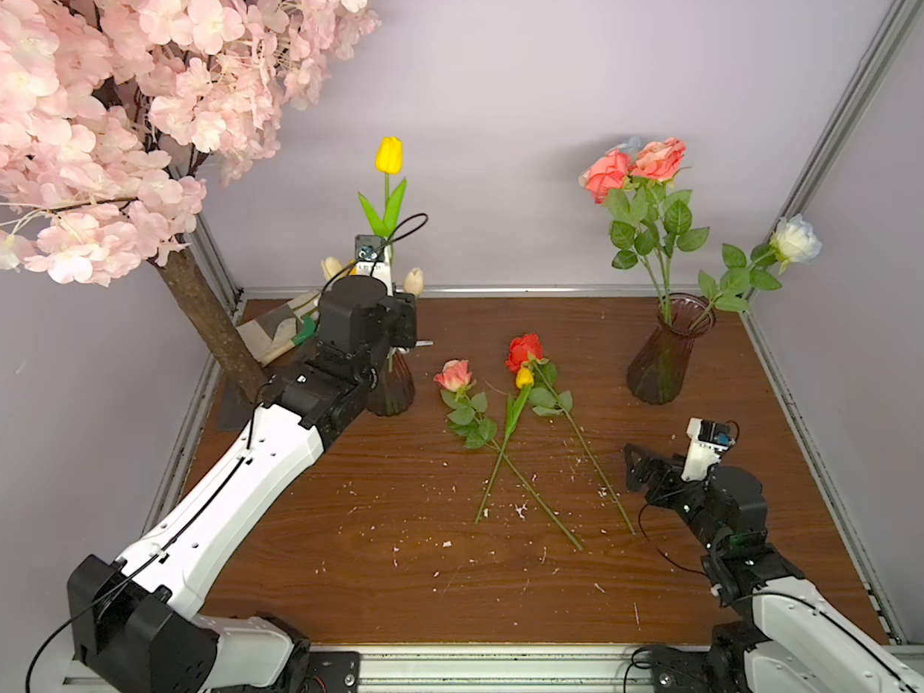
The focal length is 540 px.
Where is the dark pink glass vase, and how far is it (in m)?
(657, 373), 1.017 m
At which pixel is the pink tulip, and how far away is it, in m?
(501, 451), 0.969 m
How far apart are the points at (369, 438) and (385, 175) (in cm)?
50.4
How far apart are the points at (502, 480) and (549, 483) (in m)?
0.082
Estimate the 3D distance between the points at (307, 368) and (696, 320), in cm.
67.4
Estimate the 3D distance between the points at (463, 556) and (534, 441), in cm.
24.6
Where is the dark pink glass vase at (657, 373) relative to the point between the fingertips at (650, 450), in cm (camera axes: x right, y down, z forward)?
6.7, -11.4, 15.2
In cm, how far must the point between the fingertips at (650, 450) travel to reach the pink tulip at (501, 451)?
25.4
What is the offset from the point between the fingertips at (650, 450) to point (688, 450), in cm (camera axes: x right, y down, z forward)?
1.9, -2.0, -9.8
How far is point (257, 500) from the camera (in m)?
0.469
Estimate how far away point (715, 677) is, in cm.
68.8
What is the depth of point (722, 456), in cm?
74.7
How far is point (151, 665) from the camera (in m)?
0.388
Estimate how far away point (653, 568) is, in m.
0.855
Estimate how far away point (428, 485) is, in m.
0.939
